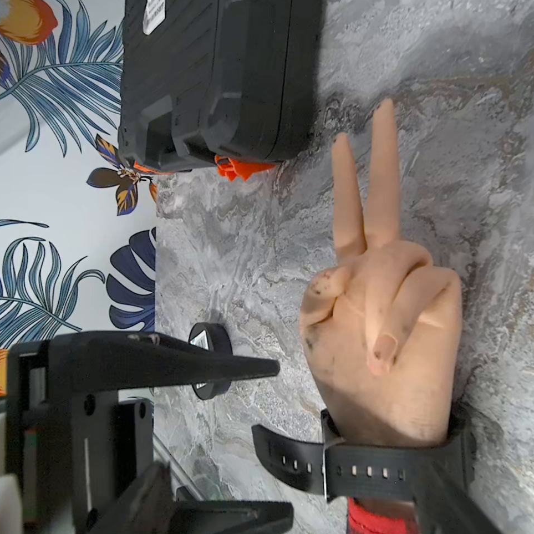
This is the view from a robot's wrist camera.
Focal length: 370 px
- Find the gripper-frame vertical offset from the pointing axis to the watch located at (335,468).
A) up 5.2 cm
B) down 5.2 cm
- B)
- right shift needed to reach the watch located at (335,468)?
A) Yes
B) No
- A)
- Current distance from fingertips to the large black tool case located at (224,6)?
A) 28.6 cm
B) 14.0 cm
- A)
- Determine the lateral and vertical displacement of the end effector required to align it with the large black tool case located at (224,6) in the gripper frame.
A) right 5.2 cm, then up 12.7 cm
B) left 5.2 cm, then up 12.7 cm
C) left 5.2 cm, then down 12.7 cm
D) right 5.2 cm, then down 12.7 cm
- B)
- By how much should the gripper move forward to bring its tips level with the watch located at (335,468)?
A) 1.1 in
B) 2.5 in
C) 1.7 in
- C)
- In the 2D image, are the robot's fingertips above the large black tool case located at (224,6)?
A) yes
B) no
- B)
